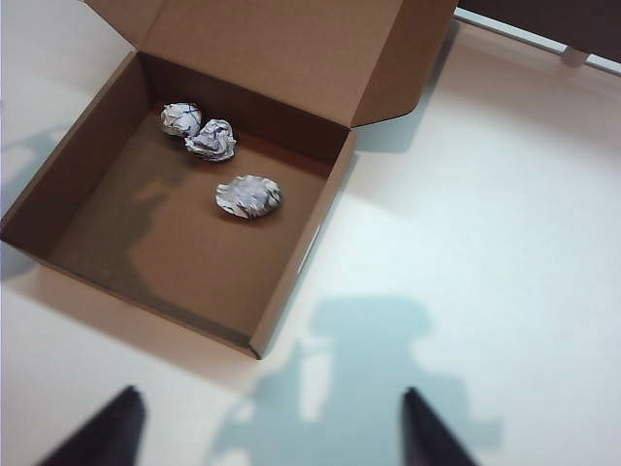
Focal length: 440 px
* **the box at (302, 256) distance (gripper tips):** 8.7 inches
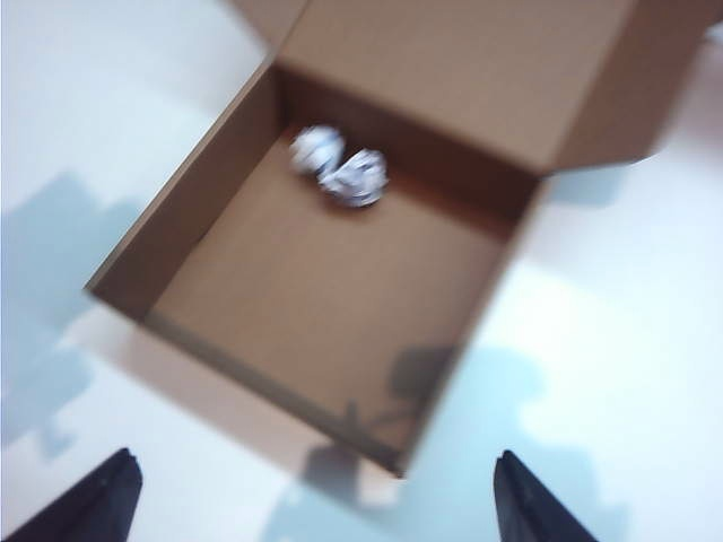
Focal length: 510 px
* **the box at (339, 283) distance (gripper tips):** 9.9 inches
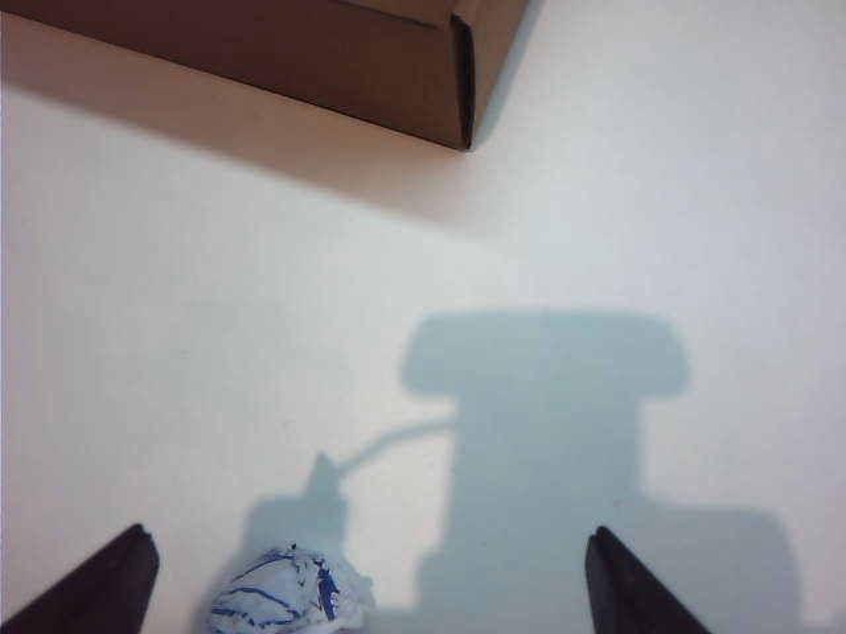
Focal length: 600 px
* **the paper box at (395, 68) distance (gripper tips):** 5.1 inches
